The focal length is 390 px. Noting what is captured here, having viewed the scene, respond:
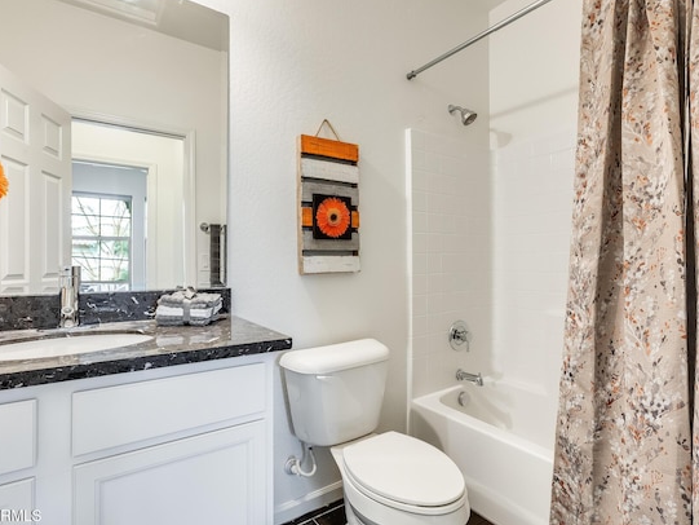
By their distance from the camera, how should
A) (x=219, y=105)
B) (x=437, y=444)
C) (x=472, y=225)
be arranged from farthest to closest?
1. (x=472, y=225)
2. (x=437, y=444)
3. (x=219, y=105)

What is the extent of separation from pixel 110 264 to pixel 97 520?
0.79 metres

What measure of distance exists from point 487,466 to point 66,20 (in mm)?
2214

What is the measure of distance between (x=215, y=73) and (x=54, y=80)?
51cm

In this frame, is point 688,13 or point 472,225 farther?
point 472,225

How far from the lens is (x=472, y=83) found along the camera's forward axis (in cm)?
229

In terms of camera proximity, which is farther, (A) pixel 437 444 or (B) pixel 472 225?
(B) pixel 472 225

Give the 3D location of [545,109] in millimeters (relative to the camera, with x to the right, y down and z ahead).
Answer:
(1068, -830, 2093)

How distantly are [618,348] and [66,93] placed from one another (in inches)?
72.6

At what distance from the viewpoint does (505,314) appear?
2.28 metres

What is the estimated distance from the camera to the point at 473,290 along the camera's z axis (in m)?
2.26

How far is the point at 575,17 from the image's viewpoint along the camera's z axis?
76.3 inches

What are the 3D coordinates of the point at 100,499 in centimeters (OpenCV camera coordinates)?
(-54, 52, 88)

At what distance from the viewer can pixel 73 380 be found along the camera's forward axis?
2.74ft

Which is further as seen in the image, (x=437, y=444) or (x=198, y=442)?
(x=437, y=444)

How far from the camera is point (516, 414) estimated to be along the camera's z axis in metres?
2.11

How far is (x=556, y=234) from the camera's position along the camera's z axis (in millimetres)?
2044

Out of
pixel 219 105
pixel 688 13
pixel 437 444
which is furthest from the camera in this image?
pixel 437 444

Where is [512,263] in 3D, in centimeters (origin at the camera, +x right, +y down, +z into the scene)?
(96, 0, 226)

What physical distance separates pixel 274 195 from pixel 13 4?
0.96m

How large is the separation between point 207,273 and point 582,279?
4.19 ft

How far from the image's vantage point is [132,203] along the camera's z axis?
1.42 meters

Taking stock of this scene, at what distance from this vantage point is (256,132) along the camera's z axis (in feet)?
5.21
